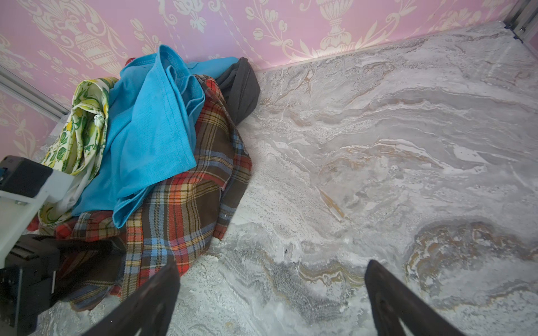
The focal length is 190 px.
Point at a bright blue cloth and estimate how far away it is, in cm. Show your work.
Position in the image: (157, 97)
Opposite edges: (122, 226), (176, 53)
Size in the image = sqrt((176 - 122)**2 + (226 - 53)**2) = 181 px
Physical size ~ 21.0 cm
Depth = focal length * physical size / size in the image = 190 * 21.0 / 181 = 22.0 cm
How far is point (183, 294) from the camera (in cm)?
26.3
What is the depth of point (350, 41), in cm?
40.7
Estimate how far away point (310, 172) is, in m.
0.30
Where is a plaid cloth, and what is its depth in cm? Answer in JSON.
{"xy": [185, 212], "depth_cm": 24.8}
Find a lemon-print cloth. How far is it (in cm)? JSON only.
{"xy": [73, 155], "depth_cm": 27.3}
